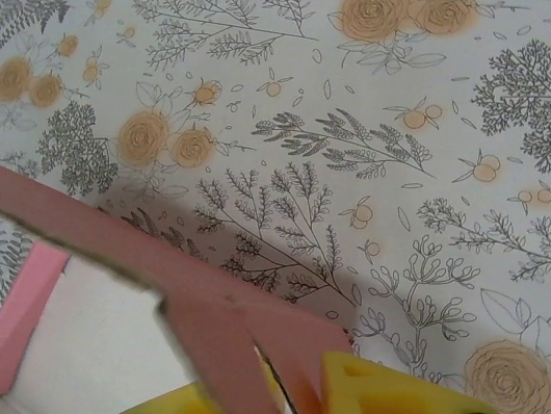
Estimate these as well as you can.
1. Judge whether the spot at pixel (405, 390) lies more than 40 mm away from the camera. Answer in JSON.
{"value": true}
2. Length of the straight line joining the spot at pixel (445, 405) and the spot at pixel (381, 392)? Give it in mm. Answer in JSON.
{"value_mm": 11}
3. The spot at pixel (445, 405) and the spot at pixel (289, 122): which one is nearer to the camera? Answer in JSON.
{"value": "spot at pixel (445, 405)"}
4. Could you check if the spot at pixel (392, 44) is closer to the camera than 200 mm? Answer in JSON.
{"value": false}
